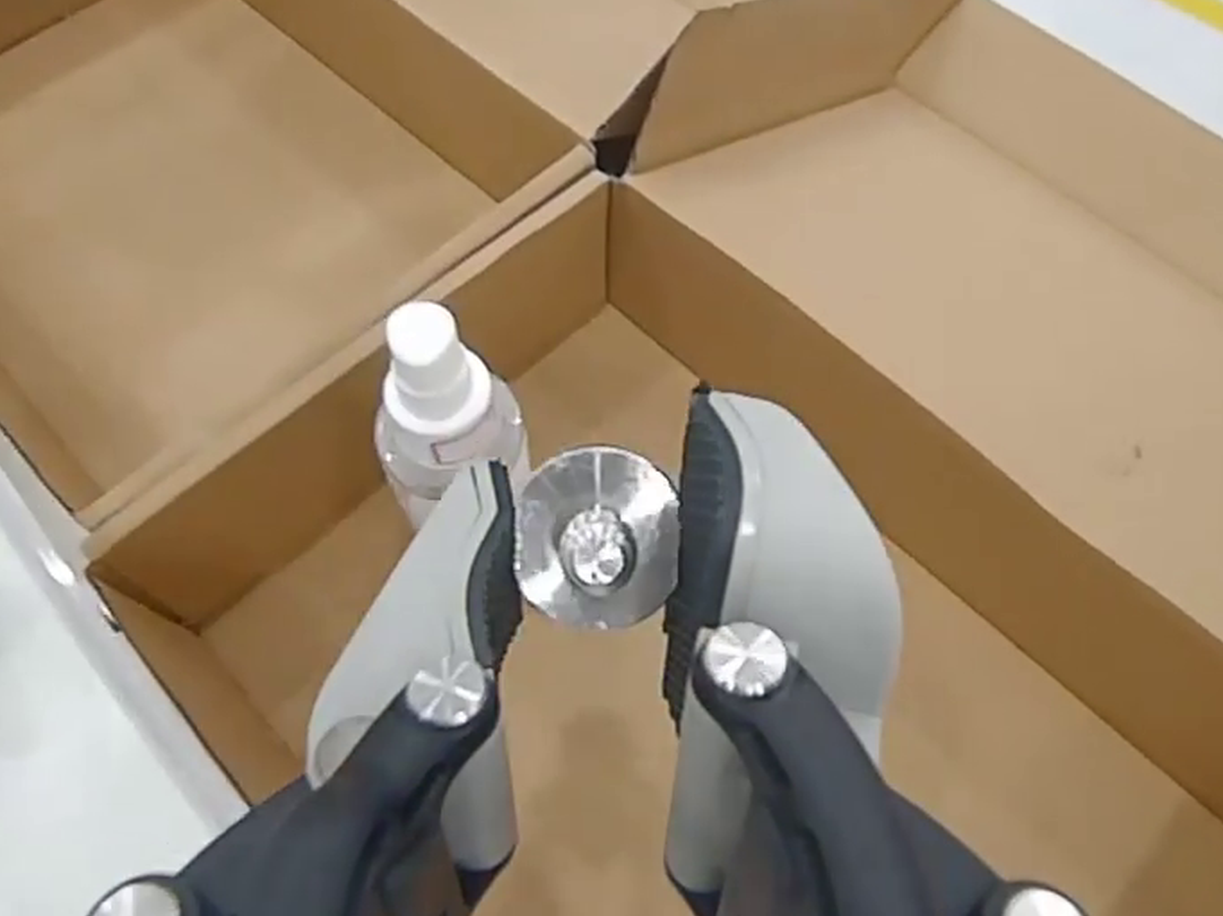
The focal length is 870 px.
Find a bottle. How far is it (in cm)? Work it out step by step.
Pixel: (442, 420)
Opposite edges: (375, 431), (501, 380)
Apparent size = √((501 - 375)² + (431 - 380)²) = 136 px
Physical size ≈ 3.4 cm
Distance = focal length · physical size / apparent size = 870 · 3.4 / 136 = 21.8 cm
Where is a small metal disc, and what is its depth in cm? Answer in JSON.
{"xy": [594, 561], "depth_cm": 12.6}
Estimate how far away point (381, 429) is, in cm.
21.8
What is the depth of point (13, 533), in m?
0.210
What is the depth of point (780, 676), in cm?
8.8
